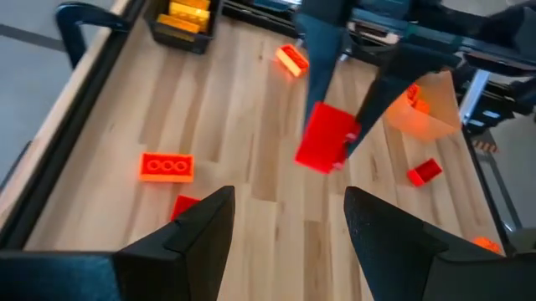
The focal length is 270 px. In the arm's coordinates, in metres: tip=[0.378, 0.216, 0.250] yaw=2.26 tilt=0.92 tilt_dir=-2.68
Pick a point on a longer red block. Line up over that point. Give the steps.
Longer red block: at (333, 129)
Going straight down, the gripper lands at: (216, 275)
Error right in the picture ≈ 0.027 m
Error up in the picture ≈ 0.045 m
Picture right, in the arm's axes = (cos(yaw), sin(yaw)) = (cos(2.26), sin(2.26)) = (-0.636, 0.772)
Picture up, in the arm's axes = (-sin(yaw), cos(yaw)) = (-0.772, -0.636)
Move = error right * picture right + error up * picture up = 0.027 * (-0.636, 0.772) + 0.045 * (-0.772, -0.636) = (-0.052, -0.008) m
Goal = tip + move = (0.378, 0.216) + (-0.052, -0.008) = (0.326, 0.208) m
Length of the move = sqrt((-0.052)^2 + (-0.008)^2) = 0.053 m
Lined up before moving (within 0.02 m)? 0.053 >= 0.02, so no
